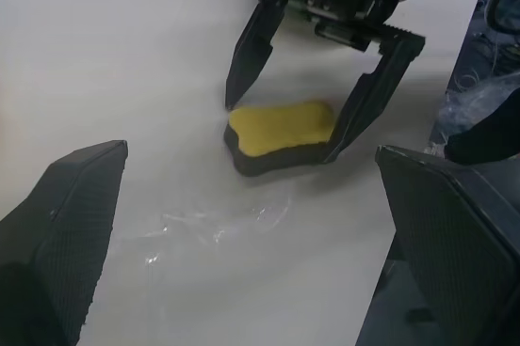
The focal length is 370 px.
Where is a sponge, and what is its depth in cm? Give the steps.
Position in the image: (268, 138)
Edges: (226, 144), (330, 133)
Size in the image = sqrt((330 - 226)**2 + (144 - 133)**2) = 105 px
Physical size ~ 5.9 cm
Distance = focal length * physical size / size in the image = 370 * 5.9 / 105 = 20.8 cm
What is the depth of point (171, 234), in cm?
18.0
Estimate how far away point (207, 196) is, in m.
0.196
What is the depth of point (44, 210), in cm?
6.3
